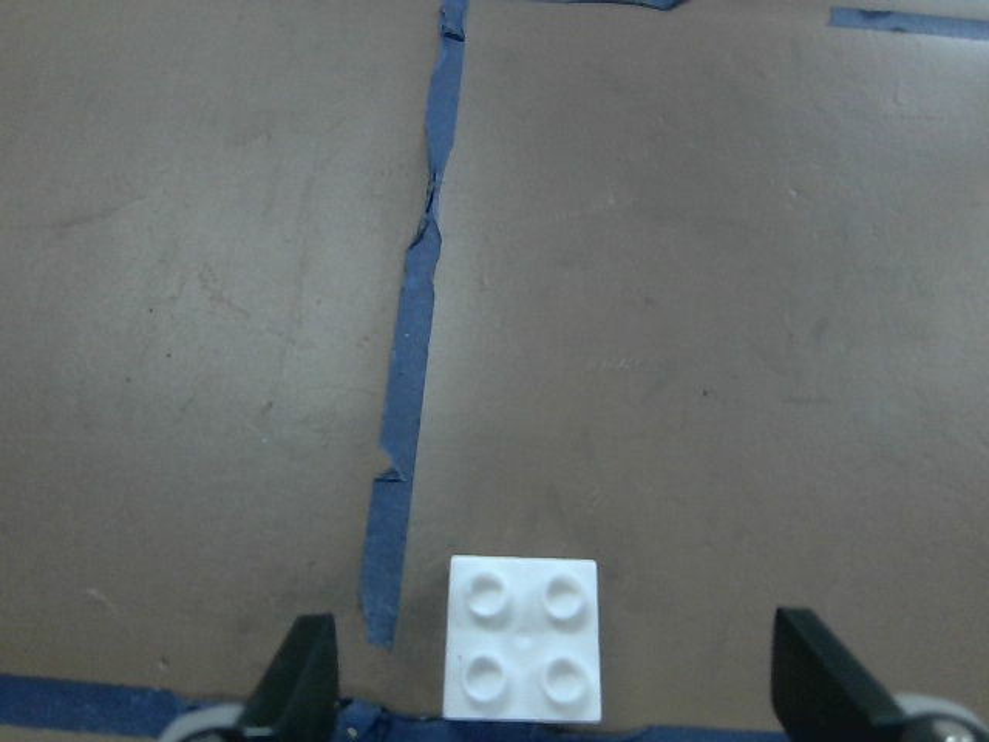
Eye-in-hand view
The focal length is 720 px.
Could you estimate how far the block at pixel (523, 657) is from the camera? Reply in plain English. The depth is 0.147 meters.
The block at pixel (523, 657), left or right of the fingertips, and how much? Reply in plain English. 0.007 meters left, approximately.
